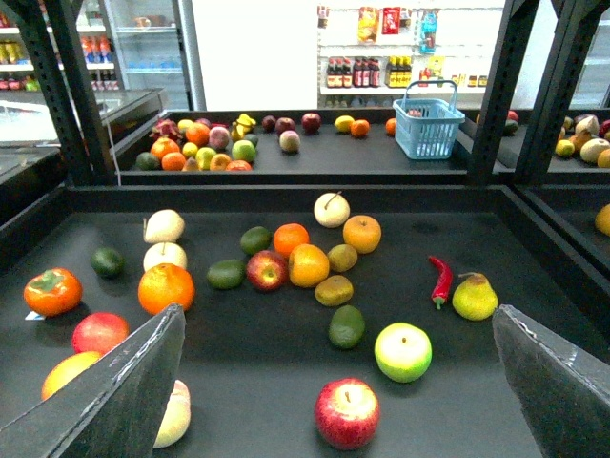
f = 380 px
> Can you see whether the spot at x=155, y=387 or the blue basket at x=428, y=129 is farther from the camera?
blue basket at x=428, y=129
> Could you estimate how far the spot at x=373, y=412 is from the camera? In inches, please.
18.1
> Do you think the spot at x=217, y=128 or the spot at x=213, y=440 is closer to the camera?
spot at x=213, y=440
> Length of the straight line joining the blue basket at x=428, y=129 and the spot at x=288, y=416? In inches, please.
42.6
